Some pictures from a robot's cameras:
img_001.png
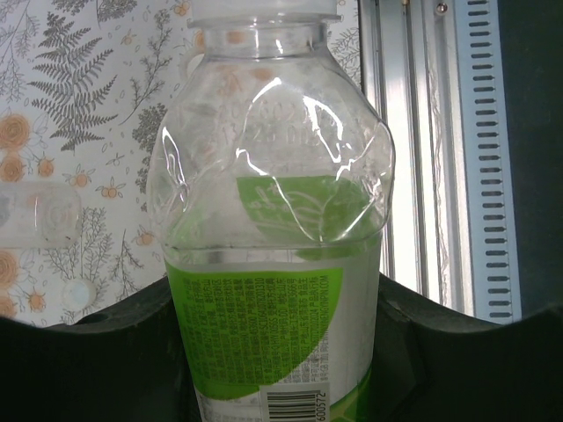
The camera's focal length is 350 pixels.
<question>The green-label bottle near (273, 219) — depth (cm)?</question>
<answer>6.9 cm</answer>
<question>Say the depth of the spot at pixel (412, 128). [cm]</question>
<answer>32.9 cm</answer>
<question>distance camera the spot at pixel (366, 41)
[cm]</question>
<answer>34.0 cm</answer>
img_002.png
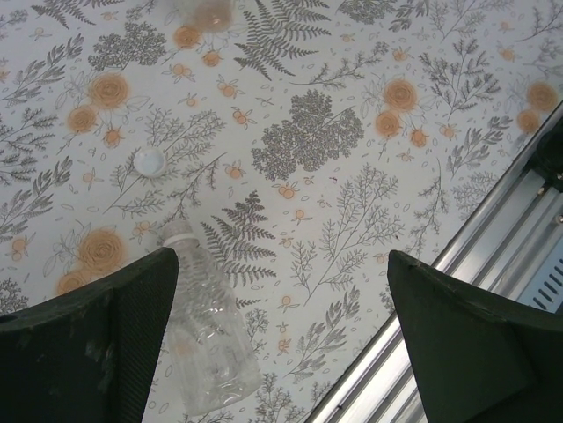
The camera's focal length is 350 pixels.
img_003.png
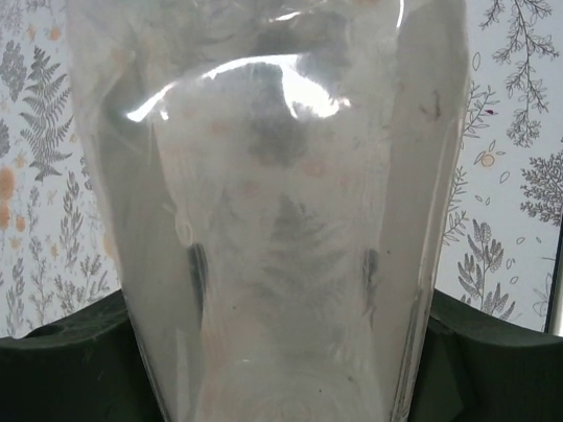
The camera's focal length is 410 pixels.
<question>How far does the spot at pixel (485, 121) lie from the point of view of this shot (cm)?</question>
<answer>25.9 cm</answer>
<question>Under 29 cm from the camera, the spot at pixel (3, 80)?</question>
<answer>no</answer>
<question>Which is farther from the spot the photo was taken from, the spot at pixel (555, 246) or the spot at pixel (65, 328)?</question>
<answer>the spot at pixel (555, 246)</answer>
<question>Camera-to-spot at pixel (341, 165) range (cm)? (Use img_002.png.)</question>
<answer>37.6 cm</answer>
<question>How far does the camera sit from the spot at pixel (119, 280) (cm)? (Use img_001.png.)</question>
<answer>34.4 cm</answer>
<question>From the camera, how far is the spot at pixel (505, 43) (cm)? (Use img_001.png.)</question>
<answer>32.7 cm</answer>
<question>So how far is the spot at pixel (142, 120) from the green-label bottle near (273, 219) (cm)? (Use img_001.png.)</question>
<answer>33.2 cm</answer>
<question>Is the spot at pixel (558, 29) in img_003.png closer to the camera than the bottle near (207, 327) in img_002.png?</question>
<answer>yes</answer>
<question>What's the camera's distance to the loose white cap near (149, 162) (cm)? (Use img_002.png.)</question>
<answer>35.6 cm</answer>
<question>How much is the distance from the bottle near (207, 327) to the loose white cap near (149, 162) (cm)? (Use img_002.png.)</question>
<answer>17.7 cm</answer>
